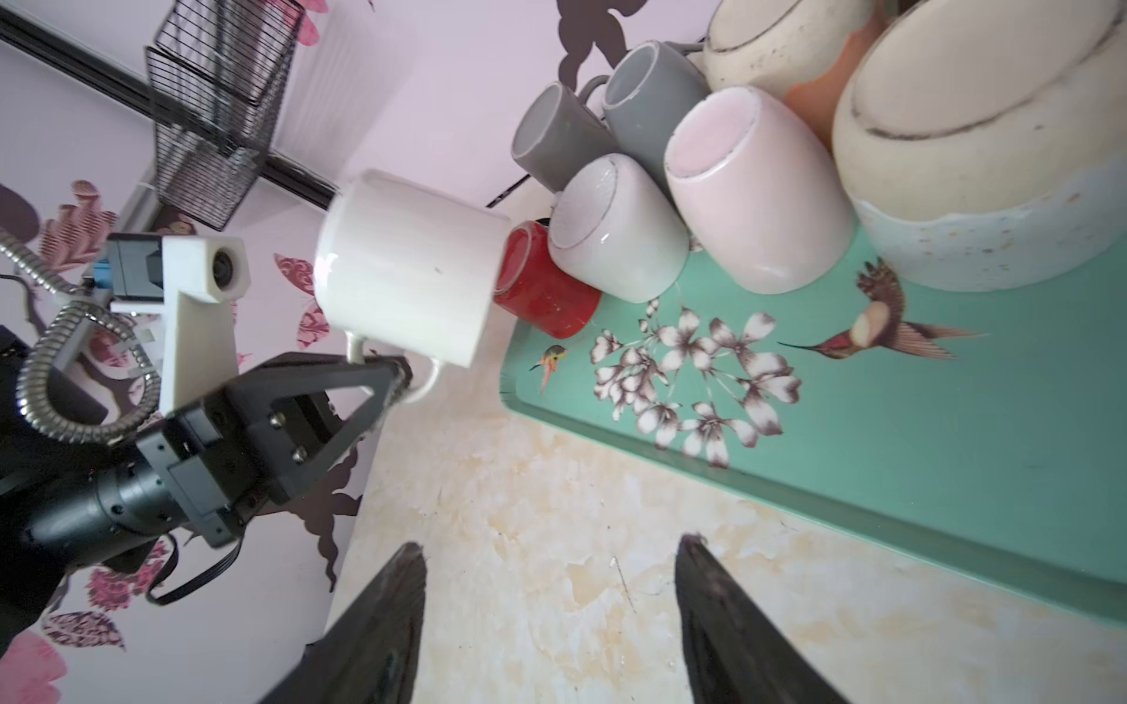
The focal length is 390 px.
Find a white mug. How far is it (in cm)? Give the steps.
Location: (408, 247)
Edge pixels: (315, 260), (485, 318)
Apparent size = sqrt((485 - 315)**2 + (318 - 260)**2) = 180 px
Real size ~ 8.3 cm
Distance from the camera = focal length * real size / apparent size = 390 * 8.3 / 180 = 18.0 cm
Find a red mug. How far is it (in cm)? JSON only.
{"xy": [549, 299], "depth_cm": 37.2}
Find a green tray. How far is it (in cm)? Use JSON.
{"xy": [960, 460], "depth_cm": 17.4}
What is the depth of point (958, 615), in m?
0.162
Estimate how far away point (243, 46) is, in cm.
51.5
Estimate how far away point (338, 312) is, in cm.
19.7
